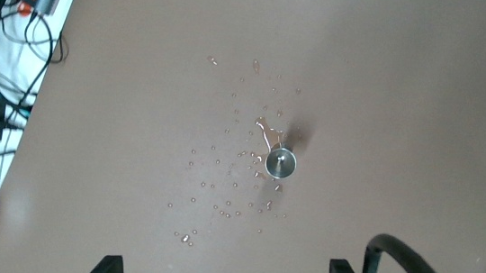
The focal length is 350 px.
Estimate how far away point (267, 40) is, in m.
0.638
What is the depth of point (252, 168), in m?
0.667
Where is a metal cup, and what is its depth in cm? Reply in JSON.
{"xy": [280, 161], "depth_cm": 56.2}
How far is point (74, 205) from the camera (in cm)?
70.5
